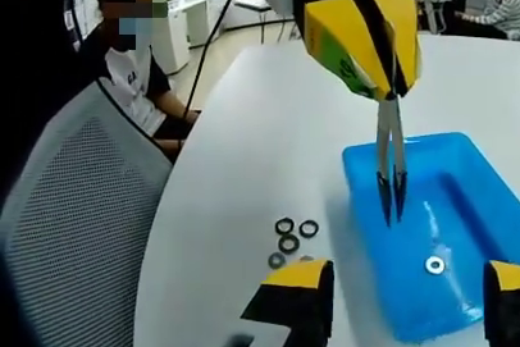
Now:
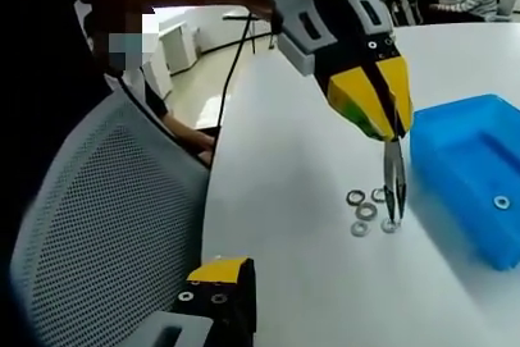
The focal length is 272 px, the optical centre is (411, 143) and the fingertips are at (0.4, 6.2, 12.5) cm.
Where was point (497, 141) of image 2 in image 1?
[458, 187]
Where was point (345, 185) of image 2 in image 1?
[282, 209]
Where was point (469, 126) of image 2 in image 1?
[430, 165]
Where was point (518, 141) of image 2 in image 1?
[478, 192]
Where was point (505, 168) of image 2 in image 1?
[456, 222]
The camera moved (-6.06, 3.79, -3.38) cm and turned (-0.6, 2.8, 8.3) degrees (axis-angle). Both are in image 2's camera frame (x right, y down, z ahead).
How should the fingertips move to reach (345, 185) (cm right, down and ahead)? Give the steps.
In image 1: (282, 209)
Lens distortion: too large to triangulate
Estimated depth ≈ 26.0 cm
Right of the camera ≈ -6.5 cm
Down from the camera ≈ 4.1 cm
From the fingertips = (right, down, depth) − fingertips = (-6.5, 4.1, 26.0) − (0.4, 6.2, 12.5) = (-6.9, -2.1, 13.5) cm
Would the fingertips close on that exact spot? no
